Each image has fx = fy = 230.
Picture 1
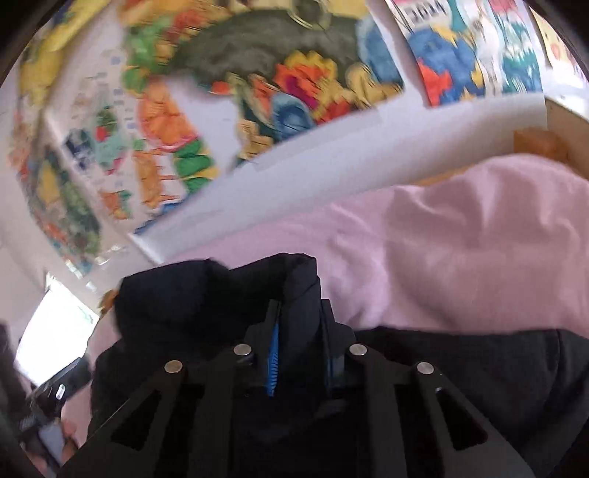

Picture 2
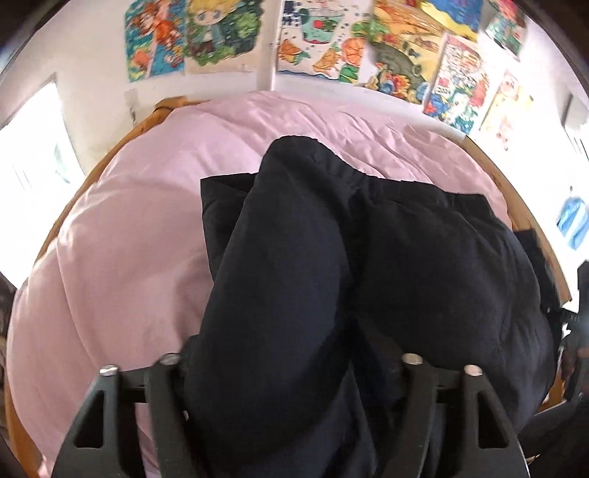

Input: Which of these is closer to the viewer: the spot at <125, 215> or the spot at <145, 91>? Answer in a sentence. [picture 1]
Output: That's the spot at <145, 91>.
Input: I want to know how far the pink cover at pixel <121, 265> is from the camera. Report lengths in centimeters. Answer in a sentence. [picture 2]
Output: That's 17.6 centimetres.
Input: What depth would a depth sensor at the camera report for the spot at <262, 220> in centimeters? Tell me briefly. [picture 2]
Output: About 11.8 centimetres.
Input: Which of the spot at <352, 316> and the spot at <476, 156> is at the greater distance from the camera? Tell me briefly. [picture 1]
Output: Looks like the spot at <476, 156>.
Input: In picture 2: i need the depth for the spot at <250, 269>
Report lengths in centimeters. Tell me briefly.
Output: Estimated at 10.0 centimetres.
